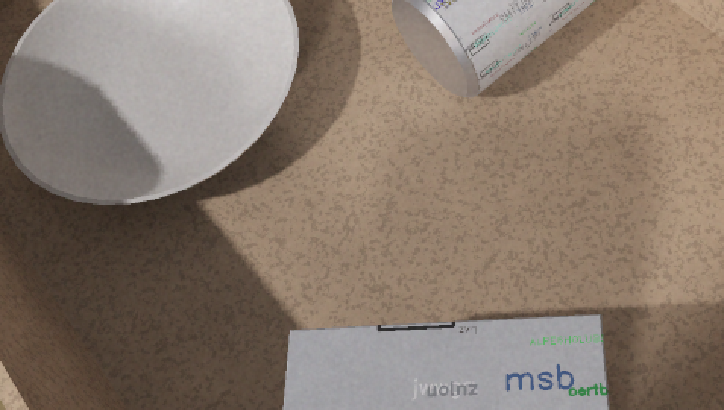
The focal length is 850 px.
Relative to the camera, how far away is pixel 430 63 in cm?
49.0

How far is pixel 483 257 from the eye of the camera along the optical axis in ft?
1.477

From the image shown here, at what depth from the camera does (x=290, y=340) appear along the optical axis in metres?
0.366

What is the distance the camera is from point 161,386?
0.460 m

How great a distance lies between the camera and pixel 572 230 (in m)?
0.445

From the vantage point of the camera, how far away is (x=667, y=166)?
0.449 m

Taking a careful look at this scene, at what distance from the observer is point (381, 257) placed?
18.27 inches

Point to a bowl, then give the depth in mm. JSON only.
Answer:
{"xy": [147, 76], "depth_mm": 553}
